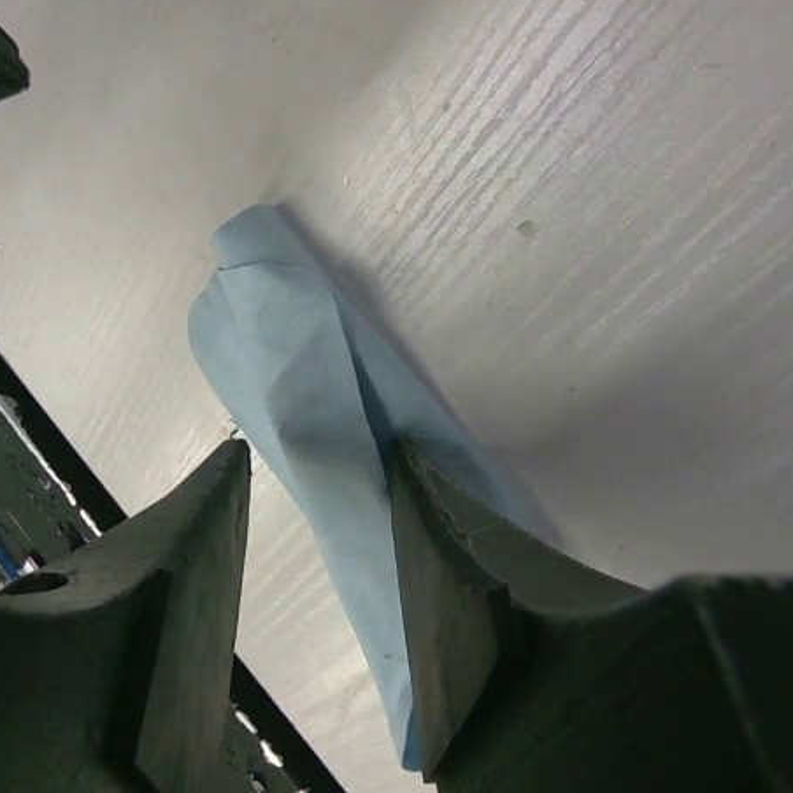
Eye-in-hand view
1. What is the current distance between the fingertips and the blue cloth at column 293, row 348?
Around 2.3 centimeters
